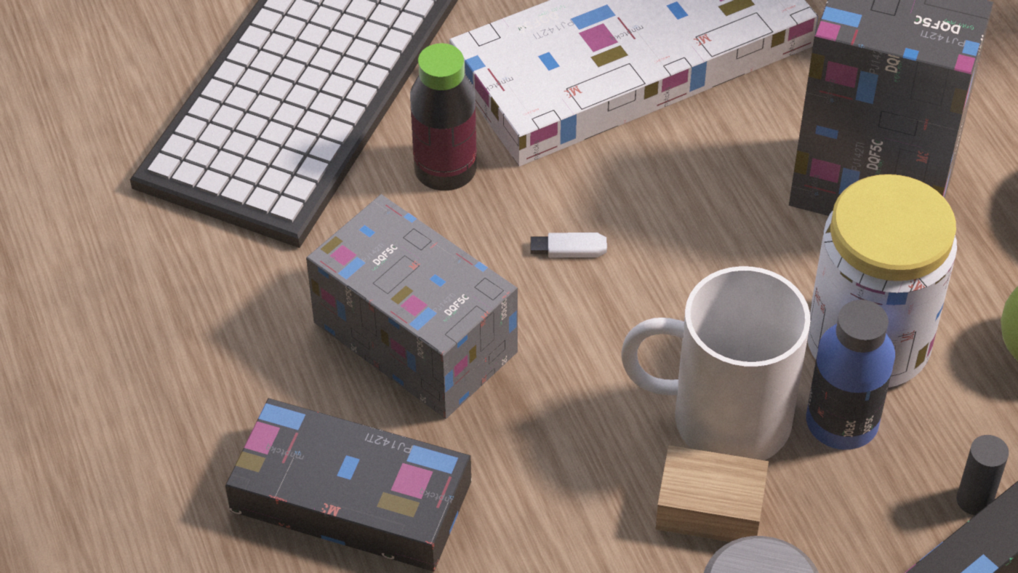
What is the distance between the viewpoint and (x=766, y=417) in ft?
4.452

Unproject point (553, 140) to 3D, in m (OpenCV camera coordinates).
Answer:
(0.031, -0.101, 1.544)

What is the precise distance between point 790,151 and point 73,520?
55.4cm

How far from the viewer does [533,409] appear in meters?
1.422

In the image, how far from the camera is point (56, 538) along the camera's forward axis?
1.365m

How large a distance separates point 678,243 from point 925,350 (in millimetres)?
189

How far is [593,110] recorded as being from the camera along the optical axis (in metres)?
1.541

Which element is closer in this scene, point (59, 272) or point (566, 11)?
point (59, 272)

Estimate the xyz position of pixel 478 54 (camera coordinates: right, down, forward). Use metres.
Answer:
(-0.022, -0.163, 1.567)

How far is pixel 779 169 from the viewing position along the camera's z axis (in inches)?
60.81

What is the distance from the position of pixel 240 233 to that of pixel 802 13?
16.97 inches

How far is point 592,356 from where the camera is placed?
144.7cm

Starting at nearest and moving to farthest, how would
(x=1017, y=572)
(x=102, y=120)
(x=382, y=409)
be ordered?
(x=1017, y=572), (x=382, y=409), (x=102, y=120)

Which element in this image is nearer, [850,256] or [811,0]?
[850,256]

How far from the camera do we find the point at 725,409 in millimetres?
1349

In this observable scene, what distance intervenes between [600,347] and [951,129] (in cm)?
26.4

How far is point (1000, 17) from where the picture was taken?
1.634 meters
